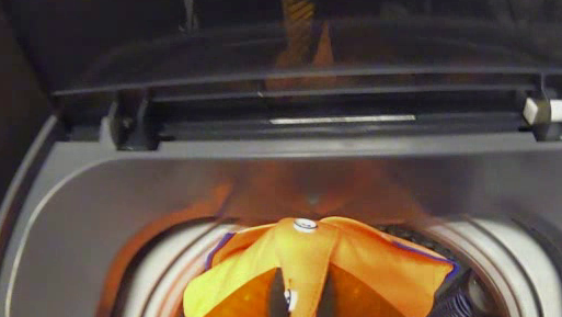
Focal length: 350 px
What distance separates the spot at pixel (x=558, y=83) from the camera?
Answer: Around 0.144m
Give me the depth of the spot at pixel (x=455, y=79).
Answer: Around 0.158m
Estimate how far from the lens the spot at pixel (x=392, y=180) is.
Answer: Around 0.169m
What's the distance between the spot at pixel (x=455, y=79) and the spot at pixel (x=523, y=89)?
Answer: Around 0.042m
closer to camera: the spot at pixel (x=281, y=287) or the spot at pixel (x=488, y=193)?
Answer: The spot at pixel (x=281, y=287)
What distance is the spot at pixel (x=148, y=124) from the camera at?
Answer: Around 0.179m
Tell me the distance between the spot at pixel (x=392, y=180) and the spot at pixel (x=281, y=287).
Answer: Around 0.083m
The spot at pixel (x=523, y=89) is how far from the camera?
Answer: Around 0.152m
